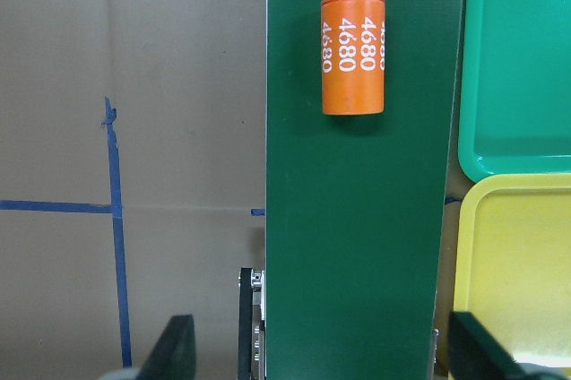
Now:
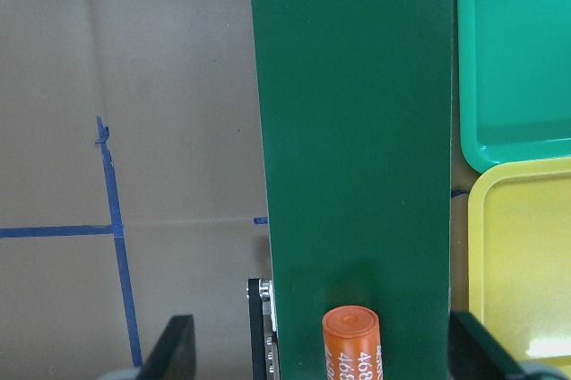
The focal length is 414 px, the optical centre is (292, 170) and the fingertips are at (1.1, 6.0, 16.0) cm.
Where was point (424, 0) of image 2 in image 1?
[433, 11]
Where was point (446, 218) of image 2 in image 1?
[438, 223]
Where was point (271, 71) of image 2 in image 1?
[280, 67]
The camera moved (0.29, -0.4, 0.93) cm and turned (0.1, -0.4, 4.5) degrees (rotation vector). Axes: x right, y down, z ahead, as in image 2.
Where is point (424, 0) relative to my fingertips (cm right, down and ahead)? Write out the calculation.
Same point in image 1: (433, 11)
Lens distortion: small
With the camera's turn undone = (433, 11) rotated by (-0.1, 0.4, -4.5) degrees = (423, 1)
Disparity in x = 423 - 424 = -1 px, too small to triangulate
Depth by eye ≈ 30.2 cm
Right of the camera = (x - centre x) · depth / focal length = (424 - 292) · 30.2 / 414 = 9.6 cm
Down from the camera = (y - centre y) · depth / focal length = (0 - 170) · 30.2 / 414 = -12.4 cm
From the fingertips = (right, down, depth) - fingertips = (9.6, -12.4, 30.2) - (1.1, 6.0, 16.0) = (8.5, -18.4, 14.2) cm
Between the fingers? no
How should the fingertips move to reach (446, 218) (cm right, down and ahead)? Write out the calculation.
Same point in image 1: (438, 223)
Lens distortion: small
With the camera's turn undone = (438, 223) rotated by (-0.1, 0.4, -4.5) degrees = (445, 212)
Disparity in y = 212 - 218 = -6 px, too small to triangulate
Depth by eye ≈ 33.6 cm
Right of the camera = (x - centre x) · depth / focal length = (446 - 292) · 33.6 / 414 = 12.5 cm
Down from the camera = (y - centre y) · depth / focal length = (218 - 170) · 33.6 / 414 = 3.9 cm
From the fingertips = (right, down, depth) - fingertips = (12.5, 3.9, 33.6) - (1.1, 6.0, 16.0) = (11.4, -2.1, 17.6) cm
Between the fingers? no
